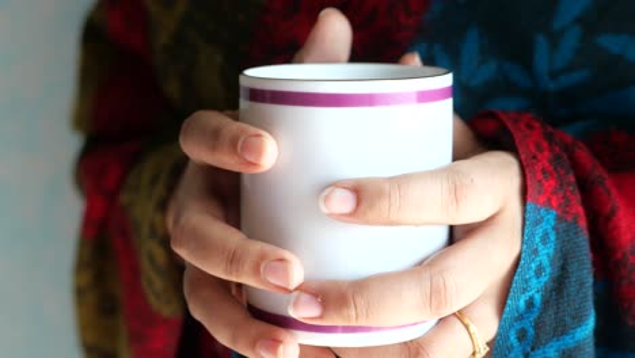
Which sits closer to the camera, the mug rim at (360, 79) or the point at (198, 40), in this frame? The mug rim at (360, 79)
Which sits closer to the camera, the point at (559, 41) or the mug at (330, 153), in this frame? The mug at (330, 153)
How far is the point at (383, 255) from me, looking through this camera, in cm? 43.9 centimeters
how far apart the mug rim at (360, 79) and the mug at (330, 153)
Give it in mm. 68 millimeters
